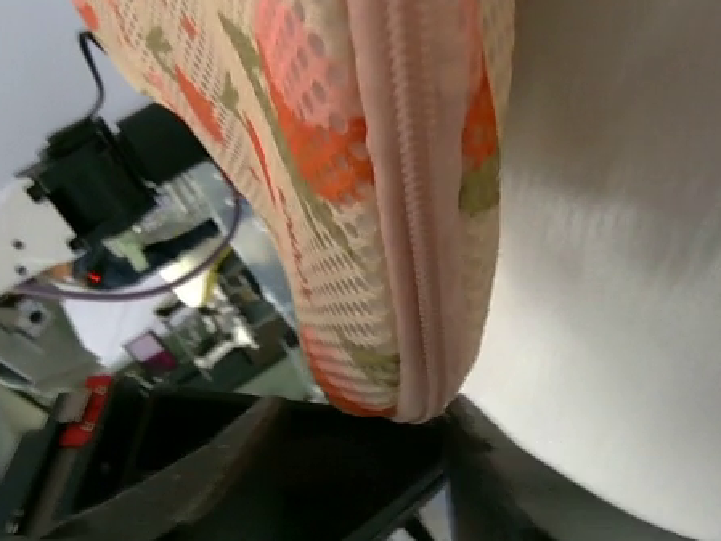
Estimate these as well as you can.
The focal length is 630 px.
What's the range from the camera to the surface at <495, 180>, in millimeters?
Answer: roughly 91 millimeters
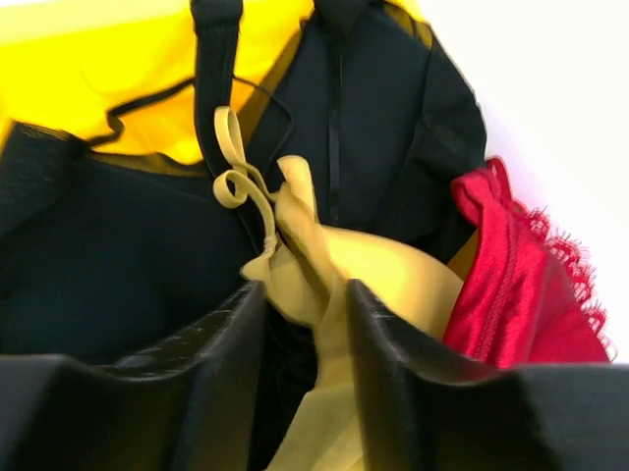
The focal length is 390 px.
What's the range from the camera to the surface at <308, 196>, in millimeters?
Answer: roughly 146 millimeters
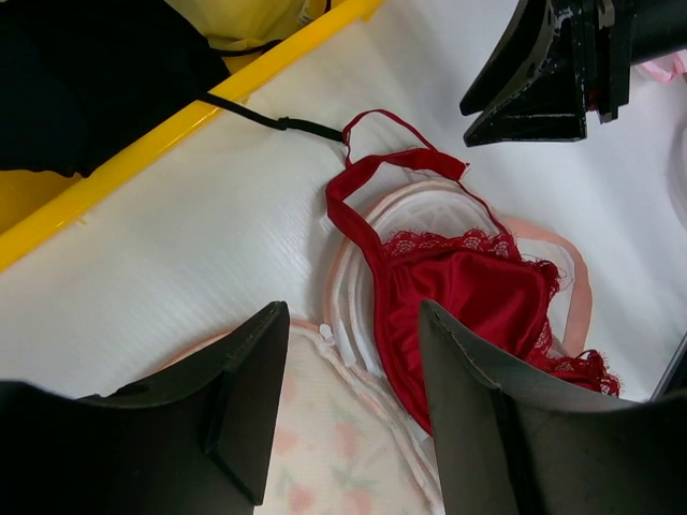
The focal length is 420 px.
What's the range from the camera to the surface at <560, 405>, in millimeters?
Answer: roughly 61 millimeters
